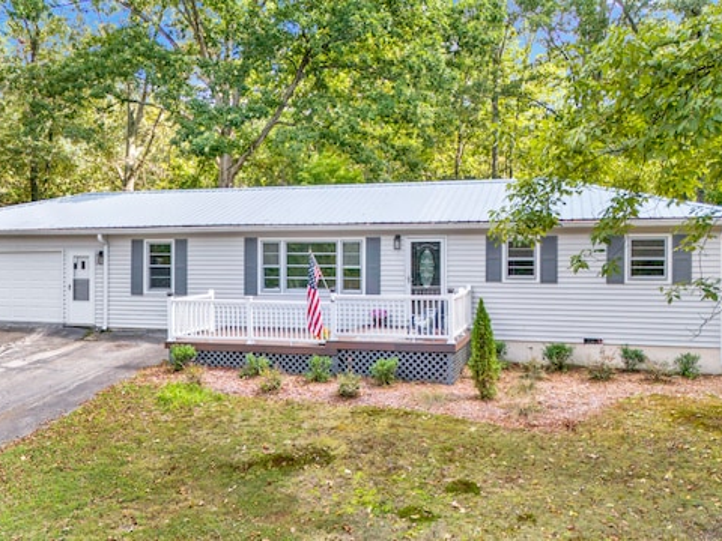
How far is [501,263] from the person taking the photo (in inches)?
426

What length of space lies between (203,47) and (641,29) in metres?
19.2

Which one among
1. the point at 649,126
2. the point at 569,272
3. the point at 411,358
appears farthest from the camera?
the point at 569,272

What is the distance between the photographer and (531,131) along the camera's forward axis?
224 inches

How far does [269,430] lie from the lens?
21.2 ft

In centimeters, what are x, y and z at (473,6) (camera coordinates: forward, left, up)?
(1803, -370, 876)

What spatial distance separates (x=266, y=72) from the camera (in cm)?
1853

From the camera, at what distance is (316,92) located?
19932mm

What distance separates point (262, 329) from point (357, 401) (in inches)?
124

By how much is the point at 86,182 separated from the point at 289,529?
78.0 ft

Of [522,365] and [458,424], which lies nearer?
[458,424]

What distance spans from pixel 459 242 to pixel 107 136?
1704 centimetres

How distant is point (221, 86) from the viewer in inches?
703

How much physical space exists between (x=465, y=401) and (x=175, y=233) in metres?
7.72

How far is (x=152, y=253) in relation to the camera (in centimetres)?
1255

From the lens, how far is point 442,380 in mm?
8815

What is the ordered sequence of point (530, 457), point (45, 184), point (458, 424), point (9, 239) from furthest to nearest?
point (45, 184), point (9, 239), point (458, 424), point (530, 457)

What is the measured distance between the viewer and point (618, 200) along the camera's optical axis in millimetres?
5107

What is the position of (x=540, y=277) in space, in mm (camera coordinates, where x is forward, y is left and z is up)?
(10675, -3499, -133)

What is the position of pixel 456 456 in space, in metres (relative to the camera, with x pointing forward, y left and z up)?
(5.74, -1.00, -1.96)

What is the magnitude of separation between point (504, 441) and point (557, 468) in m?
0.83

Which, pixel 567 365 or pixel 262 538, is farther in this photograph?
pixel 567 365
